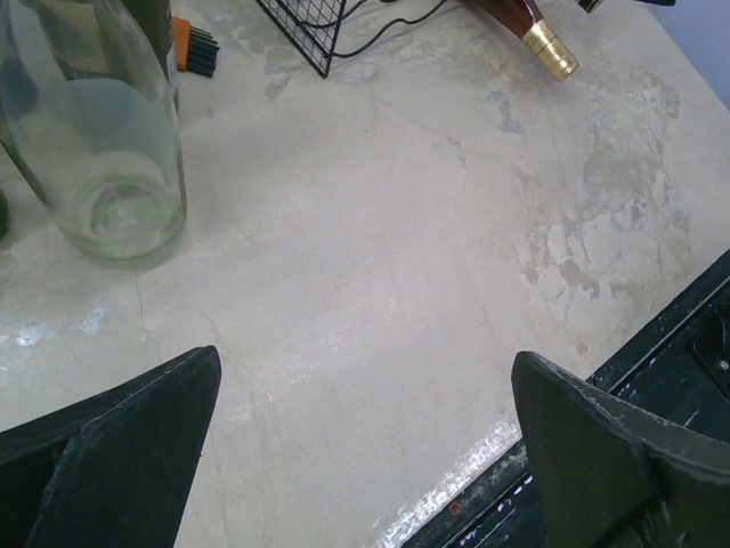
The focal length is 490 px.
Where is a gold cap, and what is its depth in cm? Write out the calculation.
Location: (542, 40)
Opposite edges: (531, 28), (570, 73)
Size in the image = sqrt((570 - 531)^2 + (73 - 28)^2) = 60 px
Real size: about 6.3 cm
Depth = focal length * real size / size in the image = 490 * 6.3 / 60 = 51.5 cm
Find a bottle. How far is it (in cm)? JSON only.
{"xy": [86, 128], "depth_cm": 21.5}
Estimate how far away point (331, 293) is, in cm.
39.7
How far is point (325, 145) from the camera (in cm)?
44.1
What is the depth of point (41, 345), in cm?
32.0
